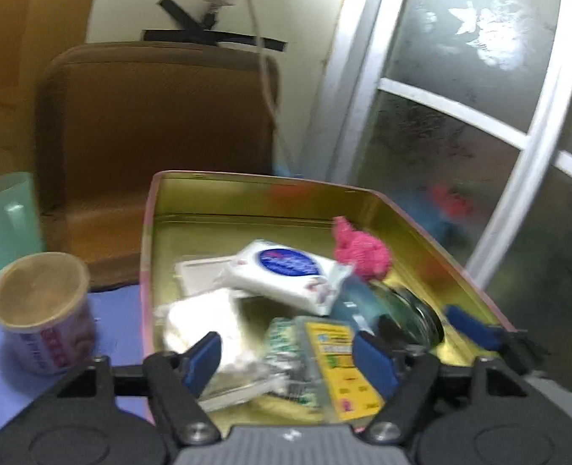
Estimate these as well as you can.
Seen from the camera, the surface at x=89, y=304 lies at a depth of 19.9 cm.
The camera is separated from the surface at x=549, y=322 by 31.0 cm.
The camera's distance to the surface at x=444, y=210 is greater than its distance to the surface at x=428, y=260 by 11.3 cm.
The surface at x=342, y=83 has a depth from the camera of 53.7 cm.
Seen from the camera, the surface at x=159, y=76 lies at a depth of 35.1 cm.
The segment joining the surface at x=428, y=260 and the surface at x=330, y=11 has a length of 47.1 cm.
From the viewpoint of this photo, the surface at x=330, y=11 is 47.8 cm away.
